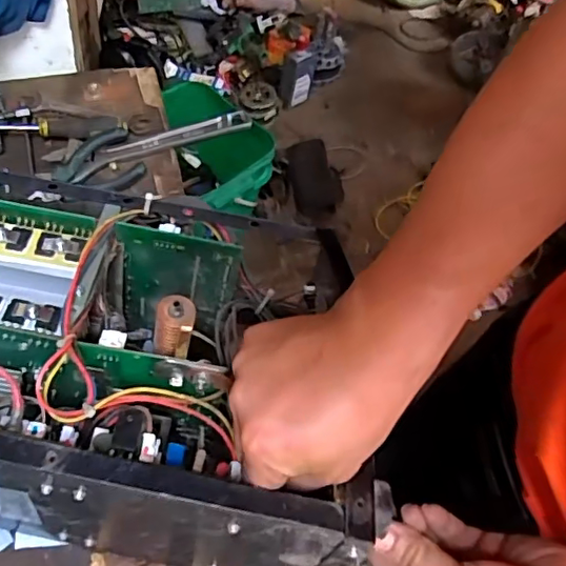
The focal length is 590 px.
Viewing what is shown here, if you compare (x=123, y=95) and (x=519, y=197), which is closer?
(x=519, y=197)

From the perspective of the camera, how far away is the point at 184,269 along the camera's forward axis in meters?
0.44

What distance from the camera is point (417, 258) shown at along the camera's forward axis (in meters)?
0.31

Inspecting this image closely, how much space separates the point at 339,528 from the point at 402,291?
4.75 inches

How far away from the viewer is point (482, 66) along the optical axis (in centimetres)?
156.2

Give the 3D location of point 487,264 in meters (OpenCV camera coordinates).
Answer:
(0.094, -0.009, 0.302)

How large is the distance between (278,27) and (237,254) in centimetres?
130.0

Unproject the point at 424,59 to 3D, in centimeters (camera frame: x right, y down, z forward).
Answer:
(37.7, -62.1, 171.3)

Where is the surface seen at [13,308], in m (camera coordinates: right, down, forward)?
(-0.176, 0.017, 0.360)

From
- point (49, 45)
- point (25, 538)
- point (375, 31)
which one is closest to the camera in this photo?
point (25, 538)

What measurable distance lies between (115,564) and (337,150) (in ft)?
4.36

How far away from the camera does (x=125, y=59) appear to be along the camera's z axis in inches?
53.90

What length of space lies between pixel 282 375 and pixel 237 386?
2.5cm

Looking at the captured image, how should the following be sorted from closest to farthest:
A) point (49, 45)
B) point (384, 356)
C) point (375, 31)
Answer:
point (384, 356)
point (49, 45)
point (375, 31)

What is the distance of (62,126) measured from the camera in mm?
586

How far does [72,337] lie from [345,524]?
0.604 ft

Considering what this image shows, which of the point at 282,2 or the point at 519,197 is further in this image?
the point at 282,2

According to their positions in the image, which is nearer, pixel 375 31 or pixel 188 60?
pixel 188 60

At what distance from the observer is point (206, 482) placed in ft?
0.99

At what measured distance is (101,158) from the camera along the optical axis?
590mm

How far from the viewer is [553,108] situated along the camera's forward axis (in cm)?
30.1

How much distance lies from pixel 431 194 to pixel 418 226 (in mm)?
19

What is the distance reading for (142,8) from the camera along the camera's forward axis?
1494mm
